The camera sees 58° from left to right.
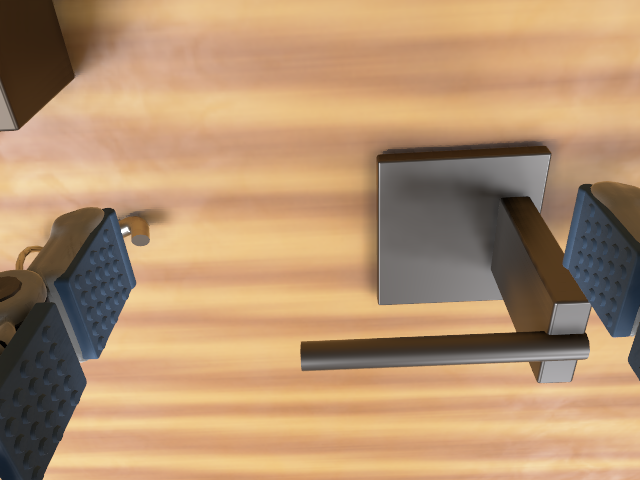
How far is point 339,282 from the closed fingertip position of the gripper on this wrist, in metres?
0.298

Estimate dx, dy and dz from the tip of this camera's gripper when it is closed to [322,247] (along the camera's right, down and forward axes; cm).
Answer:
(-0.4, 0.7, 27.8)

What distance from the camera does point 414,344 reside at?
0.304 metres

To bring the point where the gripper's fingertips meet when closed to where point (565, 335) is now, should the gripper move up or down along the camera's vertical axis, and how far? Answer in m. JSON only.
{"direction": "down", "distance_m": 0.051}

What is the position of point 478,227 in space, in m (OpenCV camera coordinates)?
(0.108, -0.009, 0.394)

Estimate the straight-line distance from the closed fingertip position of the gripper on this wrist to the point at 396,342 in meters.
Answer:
0.178

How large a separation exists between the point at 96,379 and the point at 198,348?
0.098 meters

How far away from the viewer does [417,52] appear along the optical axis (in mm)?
340

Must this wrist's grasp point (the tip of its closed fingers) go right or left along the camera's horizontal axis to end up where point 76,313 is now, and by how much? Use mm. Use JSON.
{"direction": "left", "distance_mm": 55}

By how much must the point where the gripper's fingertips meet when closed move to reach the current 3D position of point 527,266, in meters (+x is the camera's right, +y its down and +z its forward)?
(0.112, 0.017, 0.191)

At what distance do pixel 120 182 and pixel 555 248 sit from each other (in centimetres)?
27.8

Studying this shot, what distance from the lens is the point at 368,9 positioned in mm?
327

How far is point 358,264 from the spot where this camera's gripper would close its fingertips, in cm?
28.8

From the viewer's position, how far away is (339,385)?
1.635 ft

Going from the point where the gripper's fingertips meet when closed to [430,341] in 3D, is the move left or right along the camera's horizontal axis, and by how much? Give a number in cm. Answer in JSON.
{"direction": "right", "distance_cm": 5.2}

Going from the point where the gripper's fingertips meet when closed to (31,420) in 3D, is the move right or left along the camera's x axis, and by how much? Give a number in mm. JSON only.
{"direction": "left", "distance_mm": 54}

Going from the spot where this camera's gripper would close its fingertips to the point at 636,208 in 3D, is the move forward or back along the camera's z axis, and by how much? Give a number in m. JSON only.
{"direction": "back", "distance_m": 0.020}

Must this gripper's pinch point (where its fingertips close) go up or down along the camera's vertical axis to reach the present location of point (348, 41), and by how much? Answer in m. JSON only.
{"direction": "up", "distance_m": 0.114}

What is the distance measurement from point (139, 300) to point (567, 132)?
0.327m

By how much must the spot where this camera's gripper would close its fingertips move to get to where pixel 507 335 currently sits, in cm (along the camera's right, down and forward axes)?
(9.3, 5.2, 16.5)
